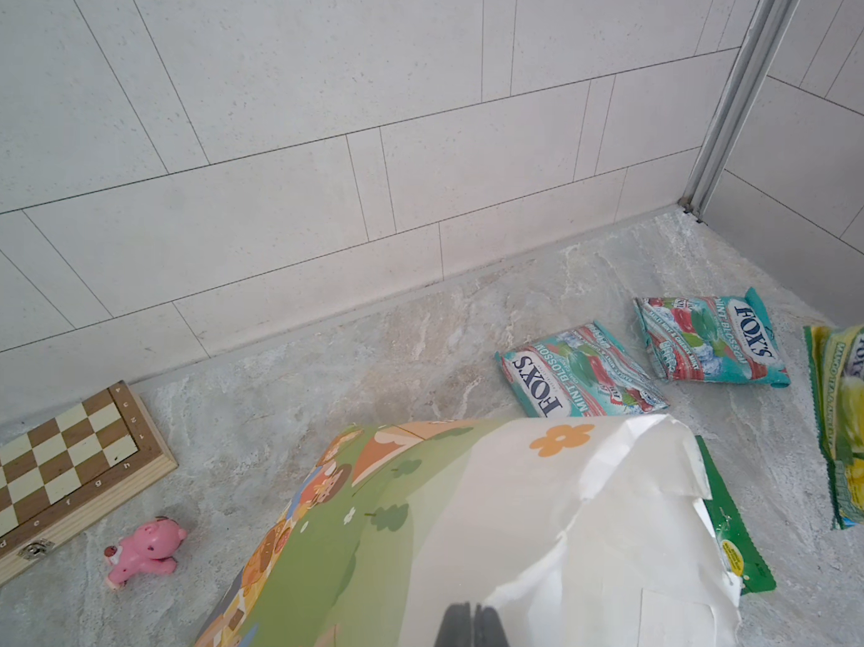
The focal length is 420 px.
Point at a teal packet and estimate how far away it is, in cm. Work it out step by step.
Position in the image: (711, 341)
Endpoints: (647, 348), (773, 337)
Apparent size = sqrt((773 - 647)**2 + (348 - 337)**2) = 126 px
Actual size ~ 14.9 cm
Depth = focal length * actual size / apparent size = 420 * 14.9 / 126 = 49.7 cm
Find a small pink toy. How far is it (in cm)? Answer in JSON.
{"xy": [144, 552], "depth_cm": 35.8}
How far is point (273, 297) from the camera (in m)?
0.532
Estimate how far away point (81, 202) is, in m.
0.385
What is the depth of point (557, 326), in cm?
54.1
